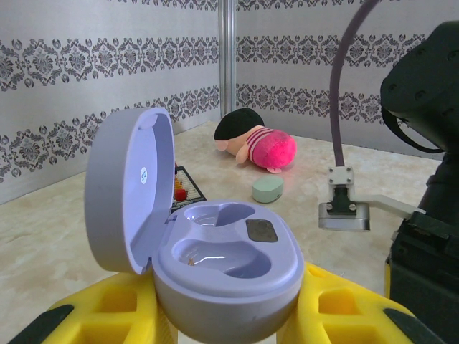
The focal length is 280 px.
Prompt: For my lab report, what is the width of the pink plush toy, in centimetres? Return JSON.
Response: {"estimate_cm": 8.4}

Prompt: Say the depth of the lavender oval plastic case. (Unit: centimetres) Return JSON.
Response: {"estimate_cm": 7.7}

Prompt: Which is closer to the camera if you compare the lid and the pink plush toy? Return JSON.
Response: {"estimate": "lid"}

